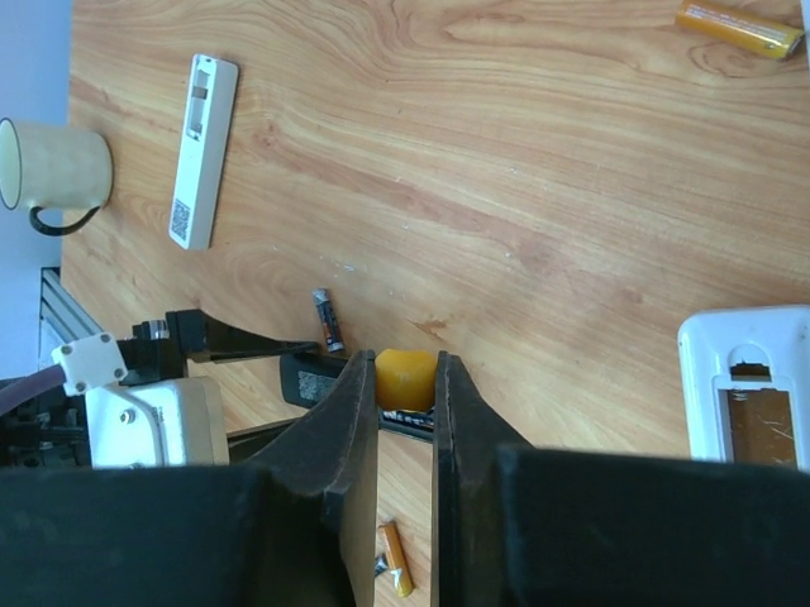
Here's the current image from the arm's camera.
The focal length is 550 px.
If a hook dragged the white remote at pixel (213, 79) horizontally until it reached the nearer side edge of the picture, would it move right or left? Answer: Left
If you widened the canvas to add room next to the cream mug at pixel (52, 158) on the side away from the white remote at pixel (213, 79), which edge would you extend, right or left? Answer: Left
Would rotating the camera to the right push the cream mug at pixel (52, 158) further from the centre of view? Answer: Yes
